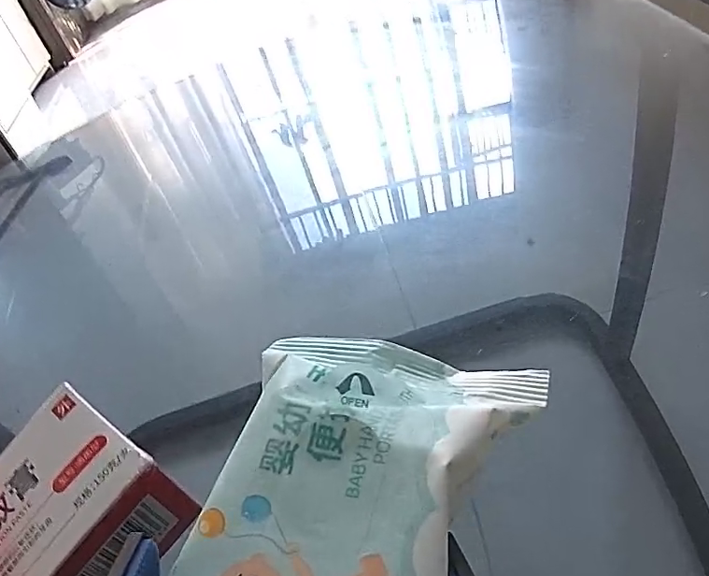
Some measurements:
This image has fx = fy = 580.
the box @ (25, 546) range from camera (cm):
12.5
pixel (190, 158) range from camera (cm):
32.4
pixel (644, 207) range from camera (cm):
21.7
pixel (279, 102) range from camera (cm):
34.4
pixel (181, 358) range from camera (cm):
21.6
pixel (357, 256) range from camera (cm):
23.1
